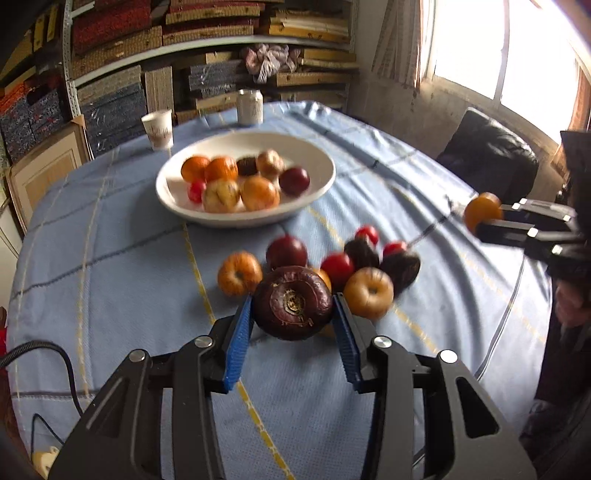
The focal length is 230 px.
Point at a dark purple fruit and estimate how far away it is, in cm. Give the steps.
Position in the image: (292, 300)
Edges: (263, 330), (320, 277)
Apparent span = √((320 − 263)² + (330 − 277)²) = 78 px
Real span ≈ 4.0 cm
Depth = focal length × real span / apparent span = 230 × 4.0 / 78 = 11.8 cm
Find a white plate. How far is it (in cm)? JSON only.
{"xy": [298, 152], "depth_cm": 36.4}
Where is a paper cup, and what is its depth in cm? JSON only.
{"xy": [157, 122], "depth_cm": 36.5}
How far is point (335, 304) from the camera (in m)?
0.11
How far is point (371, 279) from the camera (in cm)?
18.1
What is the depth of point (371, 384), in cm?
6.2
